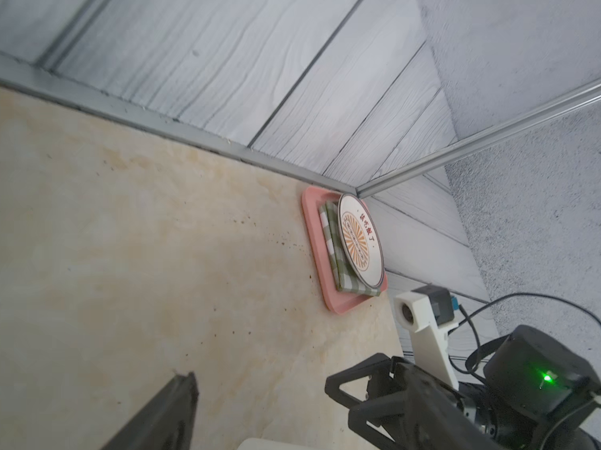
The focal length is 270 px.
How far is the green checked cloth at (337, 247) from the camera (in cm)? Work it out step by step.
True size: about 17.0 cm
Edge pixels: (318, 210), (361, 294)
Size in the image = sqrt((361 - 318)^2 + (294 - 210)^2) = 94 px
Distance from the camera = focal length * true size / size in the image = 270 * 17.0 / 94 = 48.8 cm
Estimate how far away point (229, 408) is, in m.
0.258
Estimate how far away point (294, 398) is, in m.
0.336
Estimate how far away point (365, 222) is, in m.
0.620
